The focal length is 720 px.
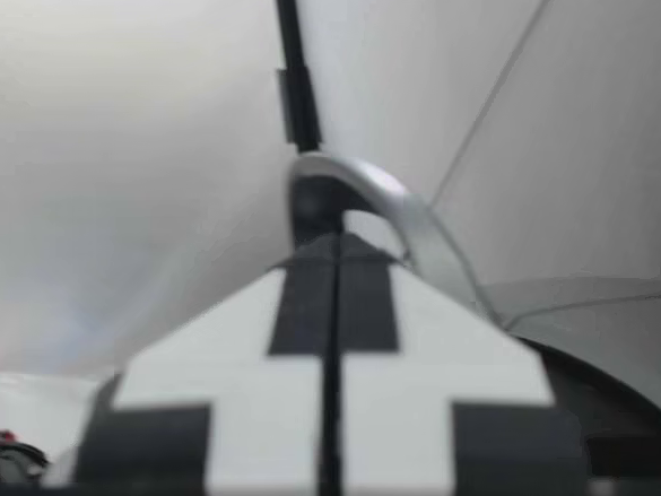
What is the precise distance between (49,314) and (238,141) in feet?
1.101

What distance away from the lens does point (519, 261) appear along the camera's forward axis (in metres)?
0.491

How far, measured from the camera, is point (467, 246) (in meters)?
0.549

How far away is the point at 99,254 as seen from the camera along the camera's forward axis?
87.5 centimetres

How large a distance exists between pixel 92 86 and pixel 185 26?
0.128m

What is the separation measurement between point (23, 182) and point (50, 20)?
18.9 cm

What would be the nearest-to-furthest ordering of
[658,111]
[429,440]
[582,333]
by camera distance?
1. [429,440]
2. [582,333]
3. [658,111]

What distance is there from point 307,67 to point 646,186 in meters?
0.442

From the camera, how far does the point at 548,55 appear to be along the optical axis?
424 millimetres

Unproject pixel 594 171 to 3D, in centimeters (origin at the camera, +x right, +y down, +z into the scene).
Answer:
(15.0, -4.4, 40.9)

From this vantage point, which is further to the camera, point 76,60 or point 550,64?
point 76,60

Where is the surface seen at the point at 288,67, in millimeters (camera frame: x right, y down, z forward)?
(-43, -188, 751)

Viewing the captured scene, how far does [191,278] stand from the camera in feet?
2.898

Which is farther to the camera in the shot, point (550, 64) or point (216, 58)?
point (216, 58)

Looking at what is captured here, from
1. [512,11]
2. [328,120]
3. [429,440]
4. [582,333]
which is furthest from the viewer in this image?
[328,120]

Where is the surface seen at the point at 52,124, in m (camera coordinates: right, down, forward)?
(-0.318, -0.141, 0.823)

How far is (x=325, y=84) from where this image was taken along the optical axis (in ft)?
2.343

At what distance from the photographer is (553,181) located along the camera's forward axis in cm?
44.3

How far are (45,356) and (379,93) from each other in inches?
22.79

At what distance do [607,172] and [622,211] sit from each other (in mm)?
23

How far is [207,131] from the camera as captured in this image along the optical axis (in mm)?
817

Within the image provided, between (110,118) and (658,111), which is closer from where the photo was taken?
(658,111)

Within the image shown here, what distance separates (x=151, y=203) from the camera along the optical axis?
850 mm
